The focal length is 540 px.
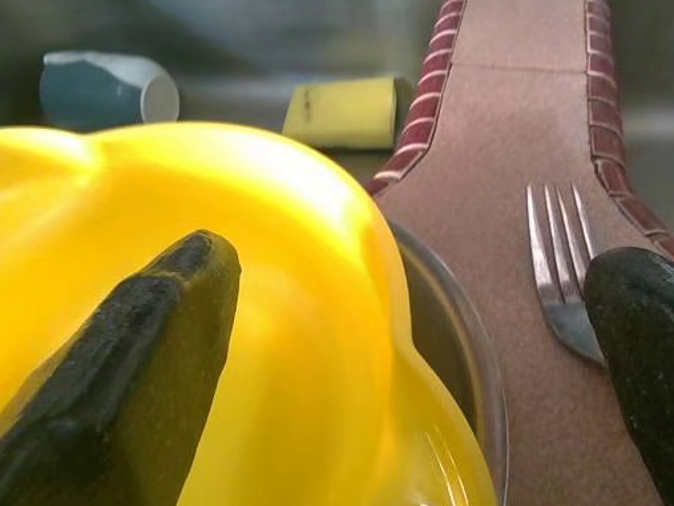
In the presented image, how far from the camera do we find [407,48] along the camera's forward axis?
1.416 ft

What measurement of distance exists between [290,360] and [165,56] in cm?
46.8

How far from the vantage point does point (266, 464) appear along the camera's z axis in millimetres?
123

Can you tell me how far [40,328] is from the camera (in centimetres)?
13.4

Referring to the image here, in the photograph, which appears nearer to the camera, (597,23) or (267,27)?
(597,23)

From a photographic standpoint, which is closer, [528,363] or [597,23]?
[528,363]

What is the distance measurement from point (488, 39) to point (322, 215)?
19.1cm

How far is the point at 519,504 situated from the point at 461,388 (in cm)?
3.0

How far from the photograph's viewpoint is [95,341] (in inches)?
2.63

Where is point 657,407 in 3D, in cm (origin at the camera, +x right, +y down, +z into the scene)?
(4.7, 2.2, 7.6)

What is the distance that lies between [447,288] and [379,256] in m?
0.063

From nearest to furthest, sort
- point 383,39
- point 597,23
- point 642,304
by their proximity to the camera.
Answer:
point 642,304 < point 597,23 < point 383,39

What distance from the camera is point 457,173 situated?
20.1 cm

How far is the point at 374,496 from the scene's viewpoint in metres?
0.096

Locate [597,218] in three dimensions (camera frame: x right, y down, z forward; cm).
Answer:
(8.8, -1.2, 17.6)

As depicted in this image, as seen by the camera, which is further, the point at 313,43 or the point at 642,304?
the point at 313,43

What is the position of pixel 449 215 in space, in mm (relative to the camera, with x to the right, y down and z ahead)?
(40, -13, 186)

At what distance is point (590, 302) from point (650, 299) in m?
0.020

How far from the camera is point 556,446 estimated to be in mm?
130

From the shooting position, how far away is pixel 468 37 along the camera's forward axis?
0.877ft

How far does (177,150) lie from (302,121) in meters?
0.344

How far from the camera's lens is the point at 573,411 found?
135 mm

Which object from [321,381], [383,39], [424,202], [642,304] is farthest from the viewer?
[383,39]
